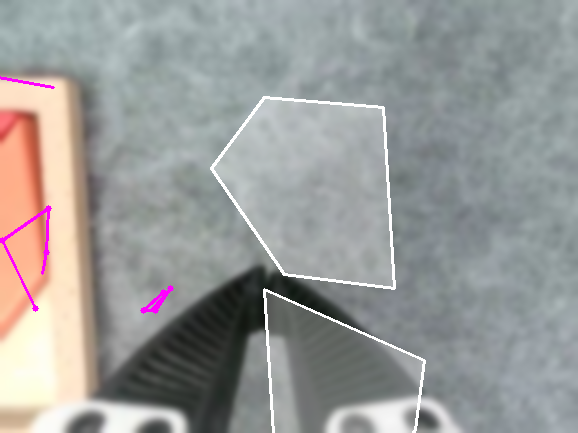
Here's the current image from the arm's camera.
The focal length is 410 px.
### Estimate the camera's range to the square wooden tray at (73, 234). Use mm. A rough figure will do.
128

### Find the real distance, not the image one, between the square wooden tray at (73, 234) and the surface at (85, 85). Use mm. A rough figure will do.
49

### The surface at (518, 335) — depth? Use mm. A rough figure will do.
144

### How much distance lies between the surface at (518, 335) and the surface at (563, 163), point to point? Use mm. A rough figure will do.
61

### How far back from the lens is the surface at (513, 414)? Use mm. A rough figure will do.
147

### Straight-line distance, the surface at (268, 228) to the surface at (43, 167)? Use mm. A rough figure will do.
73

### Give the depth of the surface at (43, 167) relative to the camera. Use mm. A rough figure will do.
127

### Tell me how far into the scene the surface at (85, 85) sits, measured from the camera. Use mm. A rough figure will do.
134

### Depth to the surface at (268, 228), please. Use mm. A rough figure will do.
139

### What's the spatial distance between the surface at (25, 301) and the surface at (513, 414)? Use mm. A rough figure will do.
171

